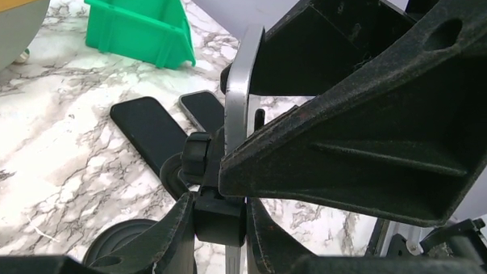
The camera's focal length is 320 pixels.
The range from the camera to the dark phone at column 147, row 125 is 428 mm.
Seen from the wrist camera, the dark phone at column 147, row 125 is offset from the fingertips by 112 mm to the left.
The forward distance from the fingertips along the gripper's pointing direction to the green bin at column 137, row 22 is 375 mm.
Measured left/right from the fingertips, the green bin at column 137, row 22 sits 138 mm to the left.
